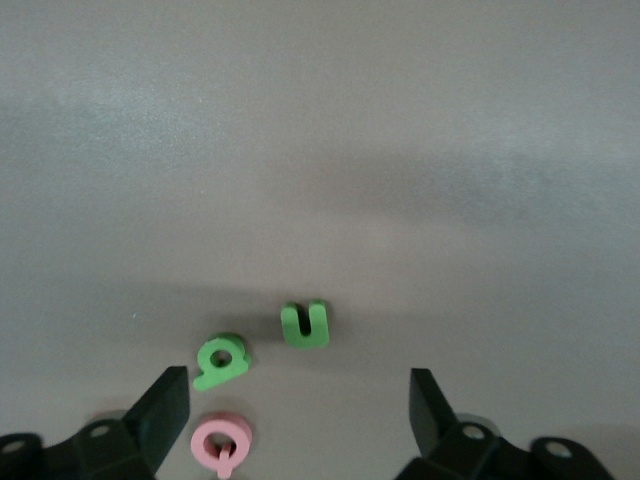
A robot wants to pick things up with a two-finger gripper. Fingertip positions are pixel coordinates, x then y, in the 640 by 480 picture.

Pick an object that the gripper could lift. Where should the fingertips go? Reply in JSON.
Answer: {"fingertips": [[196, 321], [237, 391]]}

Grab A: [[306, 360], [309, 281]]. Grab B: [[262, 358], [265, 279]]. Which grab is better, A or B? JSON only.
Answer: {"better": "A", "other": "misses"}

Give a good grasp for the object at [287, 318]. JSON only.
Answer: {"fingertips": [[263, 327], [348, 317]]}

